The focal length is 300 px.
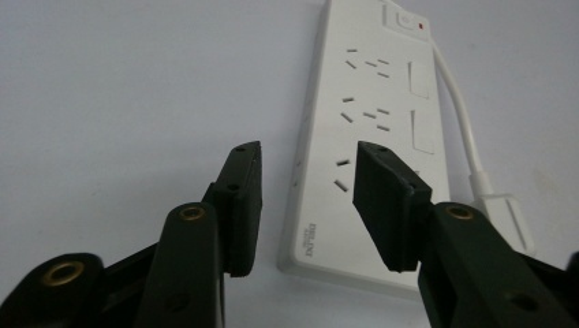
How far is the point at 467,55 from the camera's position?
0.909 ft

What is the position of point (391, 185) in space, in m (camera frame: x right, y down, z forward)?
(0.028, 0.006, 0.083)

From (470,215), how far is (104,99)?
184mm

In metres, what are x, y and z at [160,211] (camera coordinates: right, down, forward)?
(-0.065, 0.024, 0.149)

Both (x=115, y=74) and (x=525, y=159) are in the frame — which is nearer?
(x=115, y=74)

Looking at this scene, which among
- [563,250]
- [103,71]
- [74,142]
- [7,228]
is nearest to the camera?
[7,228]

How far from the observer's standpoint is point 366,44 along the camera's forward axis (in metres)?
0.209

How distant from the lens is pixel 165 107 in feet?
0.573

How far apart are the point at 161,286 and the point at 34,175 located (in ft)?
0.437

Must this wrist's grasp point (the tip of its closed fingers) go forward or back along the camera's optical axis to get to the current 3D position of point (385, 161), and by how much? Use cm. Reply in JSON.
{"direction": "back", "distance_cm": 2.2}

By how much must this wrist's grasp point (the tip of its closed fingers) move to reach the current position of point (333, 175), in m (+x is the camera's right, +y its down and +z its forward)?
(0.013, 0.004, 0.043)

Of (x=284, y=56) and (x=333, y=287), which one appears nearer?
(x=333, y=287)

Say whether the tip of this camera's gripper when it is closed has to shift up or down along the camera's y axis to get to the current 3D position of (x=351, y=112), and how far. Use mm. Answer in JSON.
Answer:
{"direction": "up", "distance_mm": 33}

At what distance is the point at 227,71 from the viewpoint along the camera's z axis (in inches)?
7.80

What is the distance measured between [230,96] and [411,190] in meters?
0.143

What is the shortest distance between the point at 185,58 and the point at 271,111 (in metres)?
0.067

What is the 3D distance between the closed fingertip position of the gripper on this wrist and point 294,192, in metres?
0.048

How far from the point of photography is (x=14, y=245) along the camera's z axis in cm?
12.7

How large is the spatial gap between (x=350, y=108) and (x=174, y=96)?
0.107m

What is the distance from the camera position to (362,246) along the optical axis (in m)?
0.141

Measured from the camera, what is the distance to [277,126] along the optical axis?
0.189 metres

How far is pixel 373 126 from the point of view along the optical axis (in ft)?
0.579

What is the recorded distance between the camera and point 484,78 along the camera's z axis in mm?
268

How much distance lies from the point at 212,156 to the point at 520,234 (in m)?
0.171

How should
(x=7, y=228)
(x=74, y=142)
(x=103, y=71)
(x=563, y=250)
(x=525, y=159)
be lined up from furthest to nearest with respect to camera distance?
(x=525, y=159), (x=563, y=250), (x=103, y=71), (x=74, y=142), (x=7, y=228)

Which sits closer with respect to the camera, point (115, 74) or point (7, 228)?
point (7, 228)

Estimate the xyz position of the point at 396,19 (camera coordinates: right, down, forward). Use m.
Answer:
(0.083, -0.112, 0.229)
